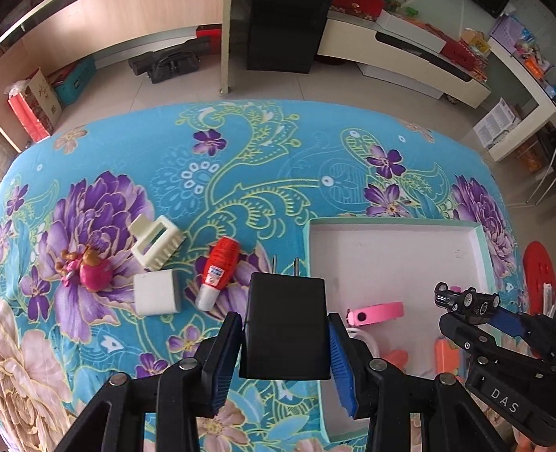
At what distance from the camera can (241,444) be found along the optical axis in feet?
0.54

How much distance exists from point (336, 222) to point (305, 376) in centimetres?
18.1

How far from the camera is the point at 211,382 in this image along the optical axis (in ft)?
0.20

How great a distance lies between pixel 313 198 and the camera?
282 mm

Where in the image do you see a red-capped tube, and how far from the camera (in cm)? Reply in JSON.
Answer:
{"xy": [217, 276], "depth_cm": 21.9}

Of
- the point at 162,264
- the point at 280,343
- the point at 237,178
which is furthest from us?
the point at 237,178

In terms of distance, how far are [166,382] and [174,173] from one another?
256 mm

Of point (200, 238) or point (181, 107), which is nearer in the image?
point (200, 238)

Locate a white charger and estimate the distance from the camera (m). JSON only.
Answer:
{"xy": [156, 294], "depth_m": 0.197}

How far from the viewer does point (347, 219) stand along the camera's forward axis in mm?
248

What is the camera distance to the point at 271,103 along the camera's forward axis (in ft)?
1.09

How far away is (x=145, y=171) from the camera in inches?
10.47

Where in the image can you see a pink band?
[378,312]

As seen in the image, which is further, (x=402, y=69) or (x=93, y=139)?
(x=402, y=69)

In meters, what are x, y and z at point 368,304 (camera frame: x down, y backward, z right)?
(0.083, -0.240, 0.100)

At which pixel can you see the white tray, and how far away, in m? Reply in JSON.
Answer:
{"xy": [477, 237], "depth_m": 0.284}

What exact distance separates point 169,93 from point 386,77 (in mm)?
1197

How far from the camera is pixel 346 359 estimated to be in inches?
2.89

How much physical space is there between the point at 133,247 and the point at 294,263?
0.555ft

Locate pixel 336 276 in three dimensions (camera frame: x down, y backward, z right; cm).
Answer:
(5.3, -24.8, 6.2)

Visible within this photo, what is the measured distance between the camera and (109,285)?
21.4 centimetres

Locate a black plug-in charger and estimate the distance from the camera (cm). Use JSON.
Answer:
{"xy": [286, 328], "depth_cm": 10.4}

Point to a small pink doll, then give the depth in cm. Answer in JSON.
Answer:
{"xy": [87, 271], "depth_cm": 18.5}
